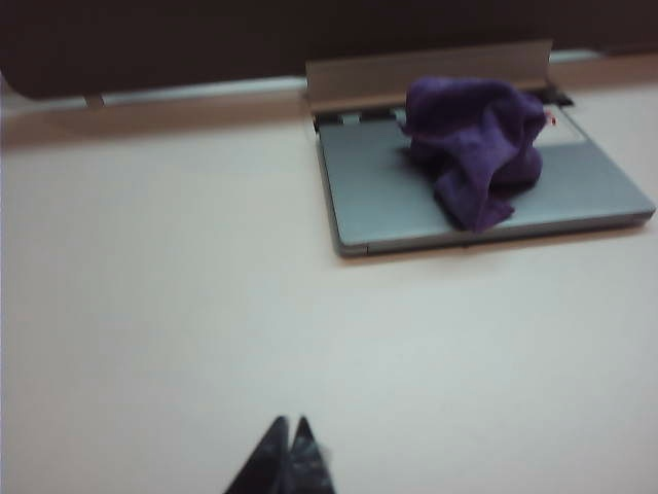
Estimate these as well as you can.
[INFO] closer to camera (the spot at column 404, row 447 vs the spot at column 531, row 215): the spot at column 404, row 447
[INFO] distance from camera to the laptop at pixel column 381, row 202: 19.4 inches
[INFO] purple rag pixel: column 474, row 149
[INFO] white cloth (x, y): not in view
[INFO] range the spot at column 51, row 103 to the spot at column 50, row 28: 5.8 inches
